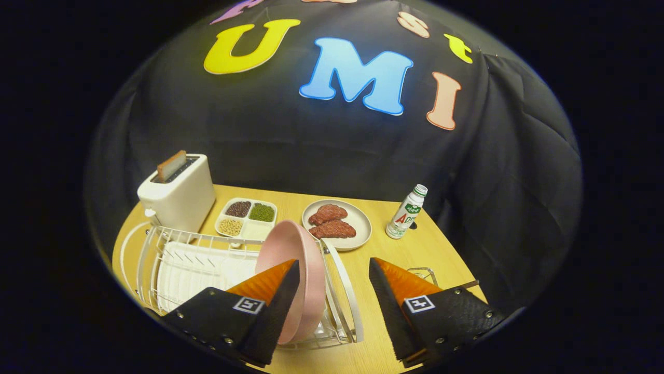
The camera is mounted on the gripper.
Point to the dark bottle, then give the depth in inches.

I'd need a view that shows the dark bottle, and this one doesn't.

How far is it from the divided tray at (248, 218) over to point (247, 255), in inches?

Close to 5.4 in.

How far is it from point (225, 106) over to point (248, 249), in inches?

roughly 19.5 in

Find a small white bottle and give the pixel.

(407, 213)

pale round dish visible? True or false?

true

